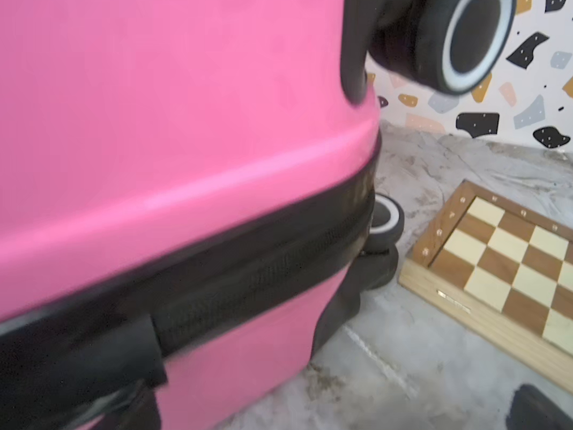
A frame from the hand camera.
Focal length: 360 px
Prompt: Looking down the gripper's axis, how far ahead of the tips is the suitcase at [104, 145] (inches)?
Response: 0.5 in

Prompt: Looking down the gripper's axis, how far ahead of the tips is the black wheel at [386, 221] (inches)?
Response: 6.3 in

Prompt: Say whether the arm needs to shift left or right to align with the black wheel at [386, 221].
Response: right

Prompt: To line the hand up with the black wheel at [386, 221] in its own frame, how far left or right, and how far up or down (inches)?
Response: right: 1.3 in / down: 1.5 in

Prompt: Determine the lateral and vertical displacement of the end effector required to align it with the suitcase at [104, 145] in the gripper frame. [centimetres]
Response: left: 5.1 cm / up: 6.3 cm

